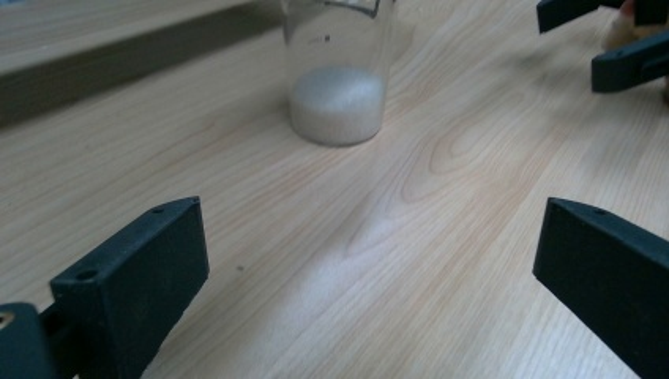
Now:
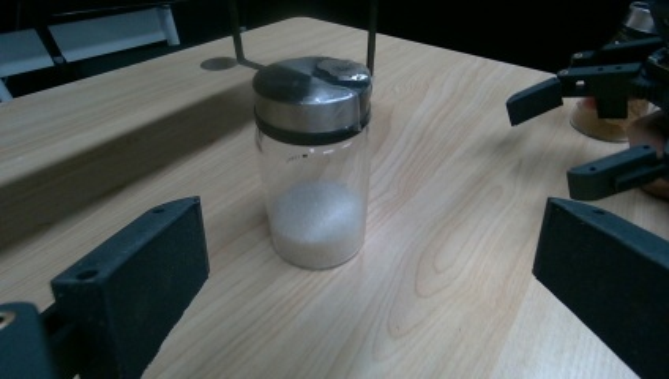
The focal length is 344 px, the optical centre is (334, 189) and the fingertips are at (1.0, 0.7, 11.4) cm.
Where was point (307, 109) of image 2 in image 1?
out of view
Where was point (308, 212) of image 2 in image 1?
[328, 88]
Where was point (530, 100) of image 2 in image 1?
[564, 2]
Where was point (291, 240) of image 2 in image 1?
[309, 111]
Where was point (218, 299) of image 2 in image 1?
[238, 163]
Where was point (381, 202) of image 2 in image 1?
[399, 99]
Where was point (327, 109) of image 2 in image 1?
out of view
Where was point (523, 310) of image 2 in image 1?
[535, 190]
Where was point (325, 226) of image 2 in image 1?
[345, 99]
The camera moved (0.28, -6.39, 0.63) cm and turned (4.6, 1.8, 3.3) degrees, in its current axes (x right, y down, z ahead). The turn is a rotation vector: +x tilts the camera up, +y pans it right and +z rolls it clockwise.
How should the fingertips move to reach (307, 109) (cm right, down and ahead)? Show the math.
Match in image 1: out of view, so can't triangulate
Depth by eye ≈ 15.6 cm
Right of the camera = (x - centre x) * depth / focal length = (307 - 334) * 15.6 / 344 = -1.2 cm
Down from the camera = (y - centre y) * depth / focal length = (109 - 189) * 15.6 / 344 = -3.6 cm
Offset = (right, down, depth) - fingertips = (-1.2, -3.6, 15.6) - (1.0, 0.7, 11.4) = (-2.2, -4.3, 4.2) cm
If I closed now, would that point be between the fingertips? no
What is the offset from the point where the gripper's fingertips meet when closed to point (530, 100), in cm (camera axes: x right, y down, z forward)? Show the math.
Match in image 1: (564, 2)
Lens distortion: small
Without the rotation = (564, 2) rotated by (-4.6, -1.8, -3.3) degrees = (530, 28)
Parallax in y = 28 - 100 = -72 px
Pixels from centre = 28 - 189 = -161 px
Depth = (focal length * move down - pixels from centre * move ahead) / parallax = (344 * (-6.39) - (-161) * 0.63) / (-72) = (-2198.16 - (-101.43)) / (-72) = -2096.73 / (-72) = 29.1 cm
Right of the camera ≈ 16.7 cm
Down from the camera ≈ -7.7 cm
Offset = (right, down, depth) - fingertips = (16.7, -7.7, 29.1) - (1.0, 0.7, 11.4) = (15.7, -8.4, 17.7) cm
If I closed now, would that point be between the fingertips? no
